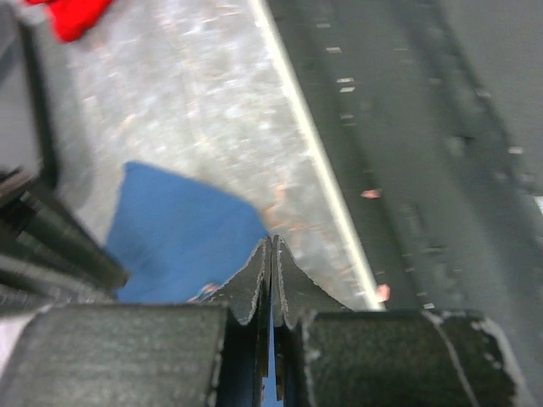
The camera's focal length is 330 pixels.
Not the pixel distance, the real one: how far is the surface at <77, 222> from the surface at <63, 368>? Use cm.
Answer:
21.0cm
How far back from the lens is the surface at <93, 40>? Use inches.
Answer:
12.1in
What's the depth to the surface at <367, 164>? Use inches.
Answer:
6.8in
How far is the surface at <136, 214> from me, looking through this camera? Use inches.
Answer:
10.3in
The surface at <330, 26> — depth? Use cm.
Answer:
18.6cm
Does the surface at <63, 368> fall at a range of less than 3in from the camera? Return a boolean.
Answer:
true
